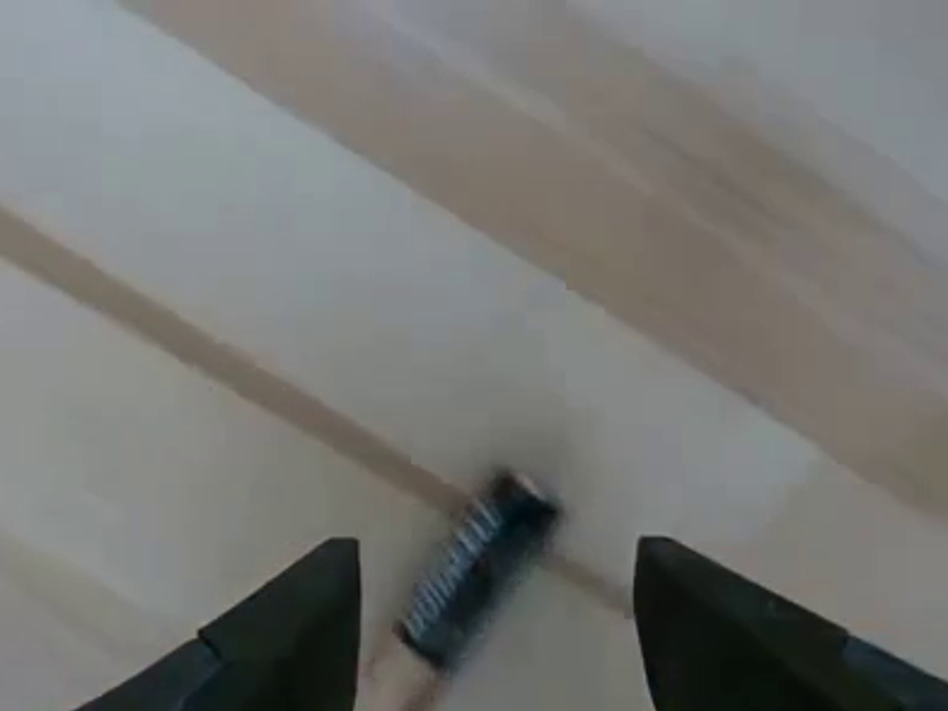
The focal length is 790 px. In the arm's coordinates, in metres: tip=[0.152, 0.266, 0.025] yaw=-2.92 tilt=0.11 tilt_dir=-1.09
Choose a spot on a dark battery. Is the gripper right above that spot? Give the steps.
Dark battery: at (499, 540)
Going straight down, the gripper lands at: (489, 520)
Error right in the image ≈ 0.002 m
Error up in the image ≈ -0.004 m
Image right, in the arm's axes = (cos(yaw), sin(yaw)) = (cos(-2.92), sin(-2.92)) = (-0.976, -0.220)
Image up, in the arm's axes = (-sin(yaw), cos(yaw)) = (0.220, -0.976)
Move = error right * image right + error up * image up = 0.002 * (-0.976, -0.220) + (-0.004) * (0.220, -0.976) = (-0.003, 0.003) m
Target = tip + move = (0.152, 0.266) + (-0.003, 0.003) = (0.149, 0.269) m
Distance to move = sqrt((-0.003)^2 + 0.003^2) = 0.004 m
Lined up (within 0.02 m)? 0.004 < 0.02, so yes
